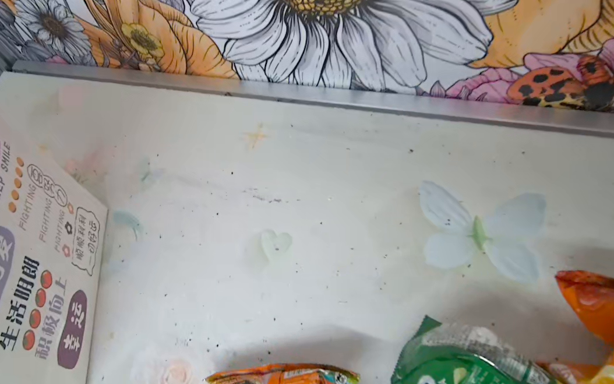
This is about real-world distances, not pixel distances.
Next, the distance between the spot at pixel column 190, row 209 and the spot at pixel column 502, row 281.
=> about 0.314 m
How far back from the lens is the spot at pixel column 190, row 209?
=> about 0.440 m
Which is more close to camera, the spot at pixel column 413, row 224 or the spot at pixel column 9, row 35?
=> the spot at pixel column 413, row 224
